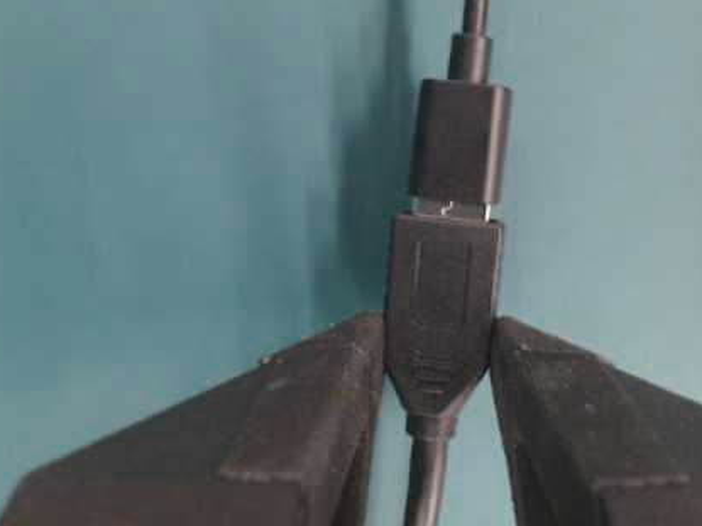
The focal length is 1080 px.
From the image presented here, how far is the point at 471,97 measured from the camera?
163mm

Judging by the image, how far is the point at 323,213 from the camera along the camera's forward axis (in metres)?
0.18

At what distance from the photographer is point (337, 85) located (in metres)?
0.18

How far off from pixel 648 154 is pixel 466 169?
0.135 ft

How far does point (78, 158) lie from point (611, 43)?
0.09 metres

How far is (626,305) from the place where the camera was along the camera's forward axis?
0.19 metres

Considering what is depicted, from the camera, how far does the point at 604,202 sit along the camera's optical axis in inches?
7.33

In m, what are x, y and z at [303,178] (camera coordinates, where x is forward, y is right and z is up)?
(0.184, -0.008, 0.014)

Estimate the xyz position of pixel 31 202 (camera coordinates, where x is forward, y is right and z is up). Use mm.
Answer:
(181, -53, 10)

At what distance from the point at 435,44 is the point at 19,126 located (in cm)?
7.0

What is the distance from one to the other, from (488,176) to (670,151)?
4.2 cm

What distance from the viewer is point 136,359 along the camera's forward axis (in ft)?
0.62

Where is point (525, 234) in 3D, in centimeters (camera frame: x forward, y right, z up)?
(18.5, 3.0, 0.5)

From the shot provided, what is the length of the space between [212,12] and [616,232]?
0.08 meters

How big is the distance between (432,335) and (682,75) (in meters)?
0.07

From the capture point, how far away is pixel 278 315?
0.618 ft

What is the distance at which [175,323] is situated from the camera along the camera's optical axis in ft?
0.62

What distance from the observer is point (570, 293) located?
0.19m
